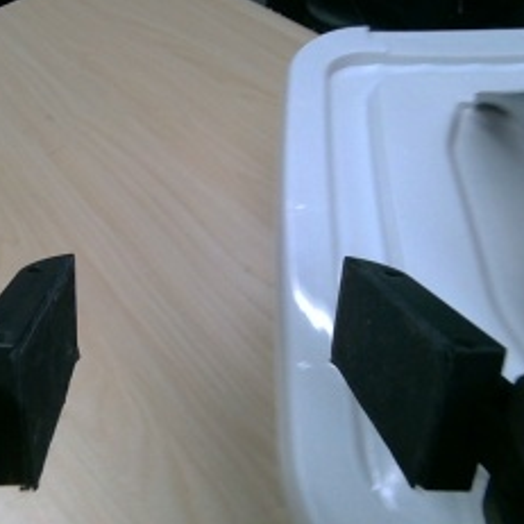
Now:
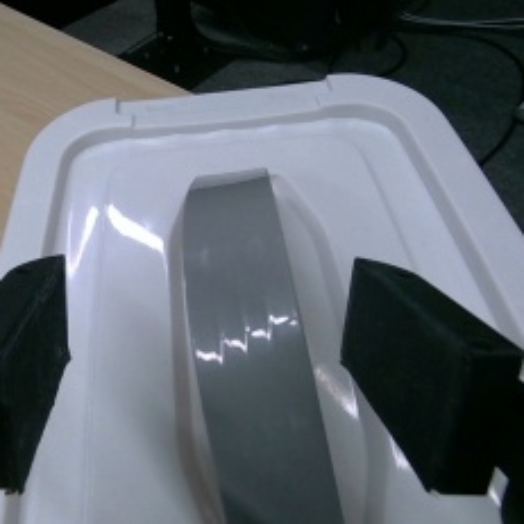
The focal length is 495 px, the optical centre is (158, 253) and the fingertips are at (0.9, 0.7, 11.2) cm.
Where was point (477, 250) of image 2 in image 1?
out of view
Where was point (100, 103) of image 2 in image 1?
[351, 30]
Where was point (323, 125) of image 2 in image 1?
out of view
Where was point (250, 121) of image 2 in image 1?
[504, 57]
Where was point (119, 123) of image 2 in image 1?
[375, 48]
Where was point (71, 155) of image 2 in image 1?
[329, 72]
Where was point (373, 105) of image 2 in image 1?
out of view
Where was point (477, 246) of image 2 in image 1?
out of view
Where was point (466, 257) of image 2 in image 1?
out of view
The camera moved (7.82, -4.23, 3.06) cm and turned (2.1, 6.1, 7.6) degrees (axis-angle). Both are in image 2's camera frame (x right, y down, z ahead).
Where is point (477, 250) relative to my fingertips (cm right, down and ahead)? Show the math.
Match in image 1: out of view, so can't triangulate
Estimated depth ≈ 16.9 cm
Right of the camera = (x - centre x) * depth / focal length = (477 - 158) * 16.9 / 495 = 10.9 cm
Down from the camera = (y - centre y) * depth / focal length = (250 - 253) * 16.9 / 495 = -0.1 cm
Offset = (right, down, depth) - fingertips = (10.9, -0.1, 16.9) - (0.9, 0.7, 11.2) = (10.0, -0.8, 5.7) cm
Between the fingers? no
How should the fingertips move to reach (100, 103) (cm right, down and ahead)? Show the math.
Match in image 1: (351, 30)
Lens distortion: small
With the camera's turn undone = (351, 30) rotated by (-2.1, -6.1, -7.6) degrees = (262, 39)
Disparity in x = 262 - 100 = 162 px
Pixels from centre = 262 - 158 = 104 px
Depth = (focal length * move right - pixels from centre * move ahead) / disparity = (495 * 7.82 - 104 * 3.06) / 162 = (3870.9 - 318.24) / 162 = 3552.66 / 162 = 21.9 cm
Right of the camera = (x - centre x) * depth / focal length = (100 - 158) * 21.9 / 495 = -2.6 cm
Down from the camera = (y - centre y) * depth / focal length = (103 - 253) * 21.9 / 495 = -6.6 cm
Offset = (right, down, depth) - fingertips = (-2.6, -6.6, 21.9) - (0.9, 0.7, 11.2) = (-3.5, -7.3, 10.7) cm
Between the fingers? no
